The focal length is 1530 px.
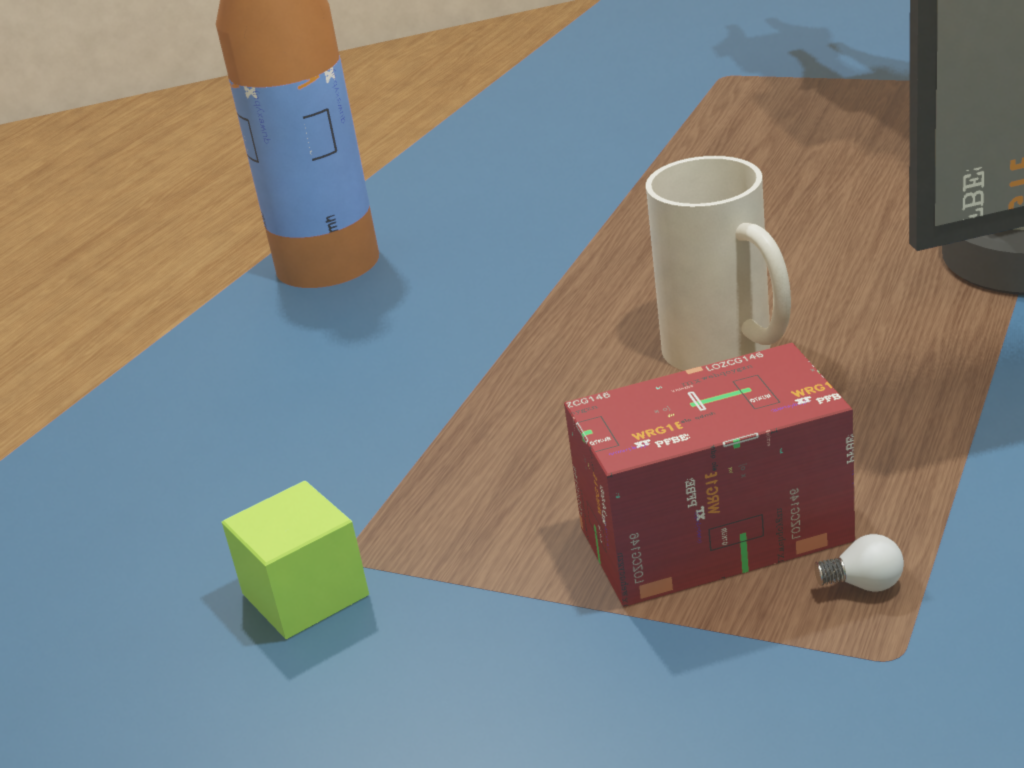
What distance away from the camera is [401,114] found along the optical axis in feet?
12.80

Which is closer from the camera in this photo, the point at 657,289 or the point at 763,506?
the point at 763,506

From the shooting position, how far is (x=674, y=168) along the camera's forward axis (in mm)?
906

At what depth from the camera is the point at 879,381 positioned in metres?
0.88

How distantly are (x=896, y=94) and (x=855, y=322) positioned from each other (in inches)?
14.19

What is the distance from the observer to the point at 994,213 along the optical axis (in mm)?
723

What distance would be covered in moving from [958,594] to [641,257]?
15.63 inches

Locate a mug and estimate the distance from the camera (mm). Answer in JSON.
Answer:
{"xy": [714, 262], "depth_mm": 872}

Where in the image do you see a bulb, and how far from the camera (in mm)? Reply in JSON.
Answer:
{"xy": [864, 564], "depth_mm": 716}

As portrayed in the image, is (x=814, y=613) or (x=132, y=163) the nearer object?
(x=814, y=613)

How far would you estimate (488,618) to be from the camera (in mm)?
752

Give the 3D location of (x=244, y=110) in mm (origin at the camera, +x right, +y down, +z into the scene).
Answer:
(-178, -182, 1020)

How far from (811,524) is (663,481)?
88 millimetres

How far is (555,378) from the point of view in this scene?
0.93 m

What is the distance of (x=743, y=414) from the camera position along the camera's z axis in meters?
0.73

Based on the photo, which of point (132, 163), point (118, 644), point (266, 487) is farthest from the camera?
point (132, 163)

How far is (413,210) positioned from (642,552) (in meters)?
0.50

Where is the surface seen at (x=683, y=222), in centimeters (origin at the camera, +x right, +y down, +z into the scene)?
(9.7, -9.1, 86.2)

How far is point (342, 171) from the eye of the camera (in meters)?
1.04
